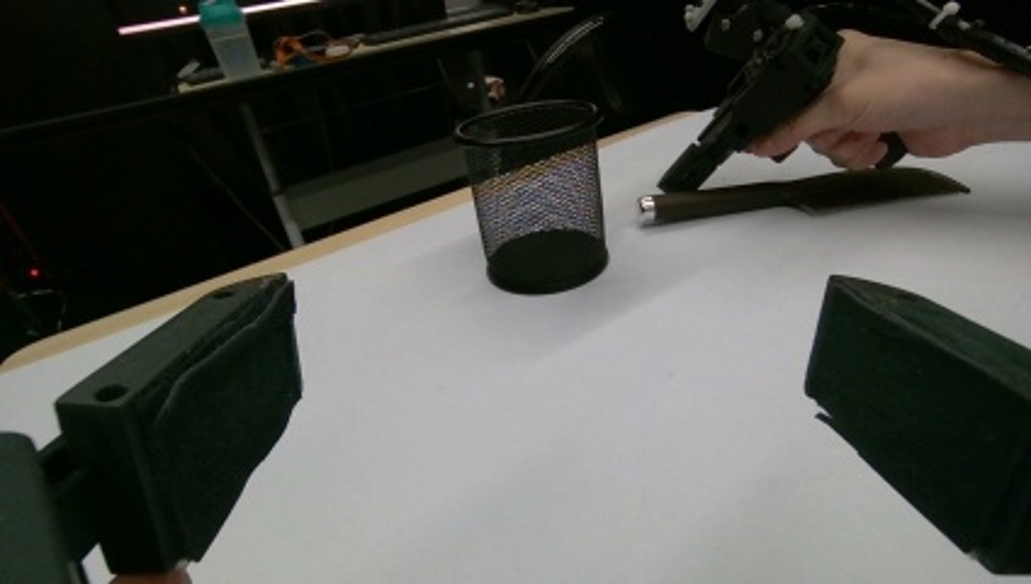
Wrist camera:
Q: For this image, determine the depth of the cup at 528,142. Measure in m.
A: 0.280
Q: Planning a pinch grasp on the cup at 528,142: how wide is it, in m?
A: 0.074
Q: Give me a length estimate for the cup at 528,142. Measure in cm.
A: 11.9
